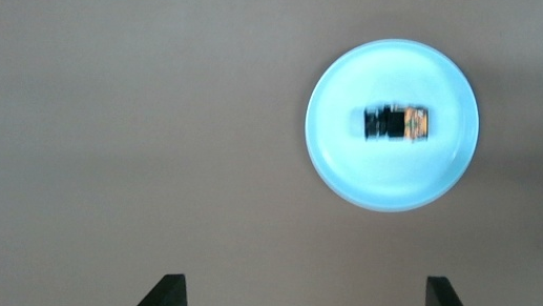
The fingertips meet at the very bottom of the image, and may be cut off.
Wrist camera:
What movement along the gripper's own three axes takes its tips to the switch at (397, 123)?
right: 78 mm, then up: 61 mm, then forward: 270 mm
